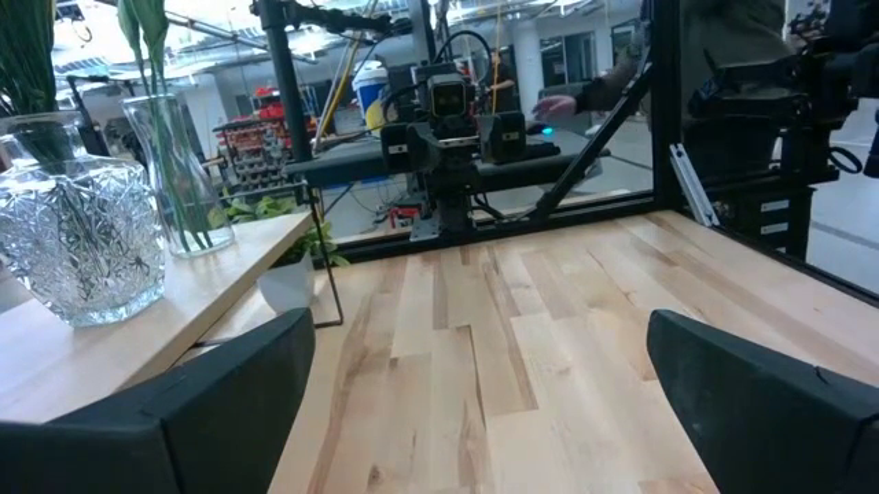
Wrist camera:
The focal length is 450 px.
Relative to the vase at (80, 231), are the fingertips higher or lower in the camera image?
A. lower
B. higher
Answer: A.
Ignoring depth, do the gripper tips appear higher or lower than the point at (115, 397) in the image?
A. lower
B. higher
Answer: B.
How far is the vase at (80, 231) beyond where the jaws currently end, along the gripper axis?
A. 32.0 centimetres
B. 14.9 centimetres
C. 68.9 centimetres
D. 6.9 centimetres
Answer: B.
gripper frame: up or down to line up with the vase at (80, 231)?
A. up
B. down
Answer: B.
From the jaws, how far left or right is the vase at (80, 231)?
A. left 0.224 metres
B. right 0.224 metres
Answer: A.
